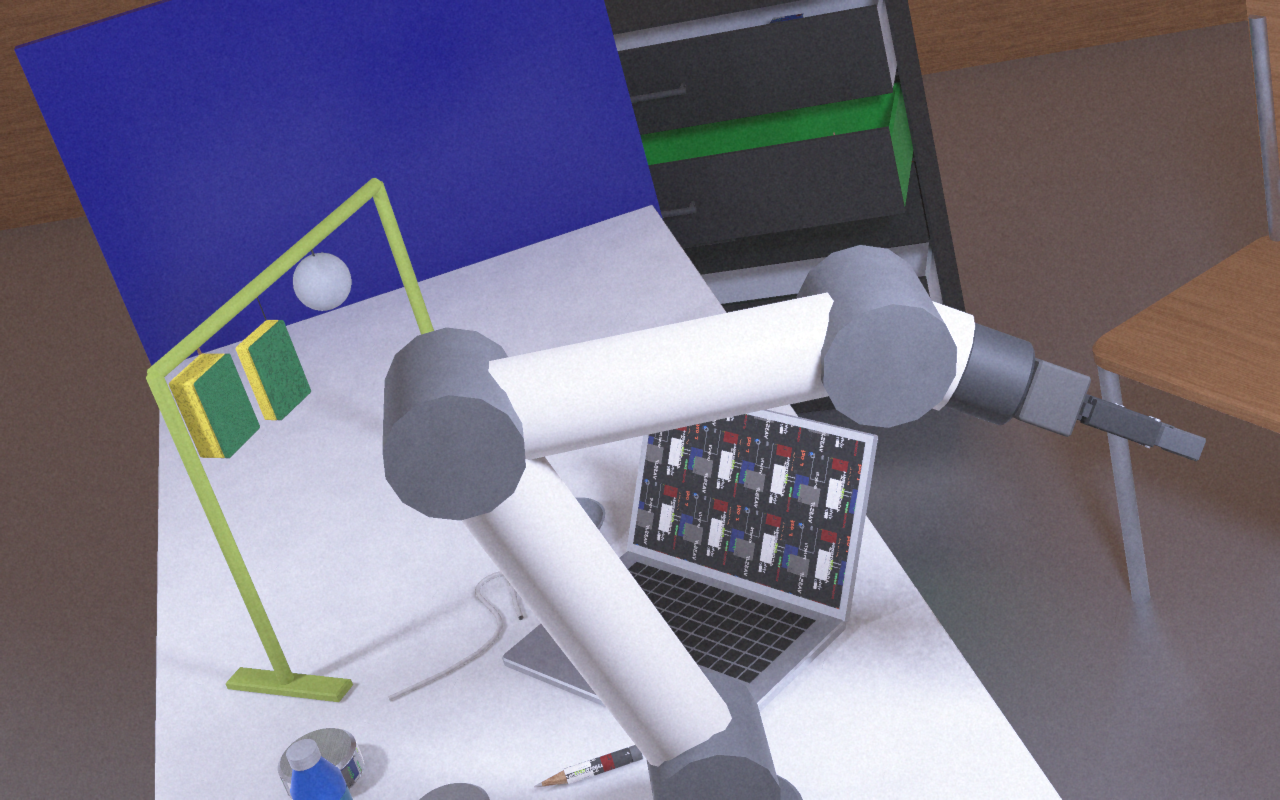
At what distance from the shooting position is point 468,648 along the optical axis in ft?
6.769

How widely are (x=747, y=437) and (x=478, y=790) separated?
0.489m

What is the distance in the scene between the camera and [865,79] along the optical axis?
3.150m

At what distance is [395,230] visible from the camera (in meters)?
2.231

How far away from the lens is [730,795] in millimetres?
1578

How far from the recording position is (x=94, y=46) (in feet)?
8.905

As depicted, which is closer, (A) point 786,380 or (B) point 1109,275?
(A) point 786,380

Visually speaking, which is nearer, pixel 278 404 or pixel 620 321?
pixel 278 404

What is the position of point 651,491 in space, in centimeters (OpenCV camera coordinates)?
(1.3, 10.5, 210.7)

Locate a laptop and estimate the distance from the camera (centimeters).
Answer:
(740, 547), 201.4 centimeters

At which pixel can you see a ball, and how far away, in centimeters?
(322, 281), 209.2 centimeters

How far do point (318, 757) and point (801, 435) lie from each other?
60.4 centimetres

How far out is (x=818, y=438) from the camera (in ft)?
6.377

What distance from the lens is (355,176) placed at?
9.477 feet

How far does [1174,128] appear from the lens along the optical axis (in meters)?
4.342

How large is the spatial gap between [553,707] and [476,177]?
122.2 centimetres

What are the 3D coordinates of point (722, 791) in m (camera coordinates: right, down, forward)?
(0.071, 0.335, 1.575)

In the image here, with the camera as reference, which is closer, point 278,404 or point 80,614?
point 278,404

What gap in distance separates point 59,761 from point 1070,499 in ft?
5.992
